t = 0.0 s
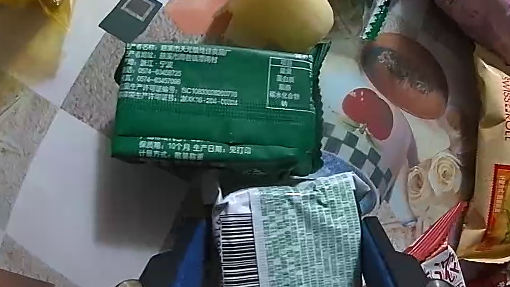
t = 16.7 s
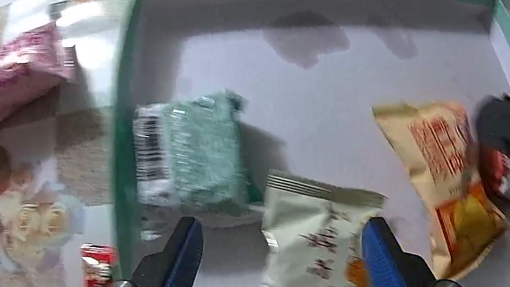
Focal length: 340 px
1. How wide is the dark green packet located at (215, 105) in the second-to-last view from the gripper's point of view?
41 millimeters
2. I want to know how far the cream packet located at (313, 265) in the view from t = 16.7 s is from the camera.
150 millimeters
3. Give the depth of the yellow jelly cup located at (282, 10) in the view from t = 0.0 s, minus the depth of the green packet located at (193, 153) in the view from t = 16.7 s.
-40 millimeters
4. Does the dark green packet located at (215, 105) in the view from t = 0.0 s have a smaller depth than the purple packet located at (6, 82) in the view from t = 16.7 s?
yes
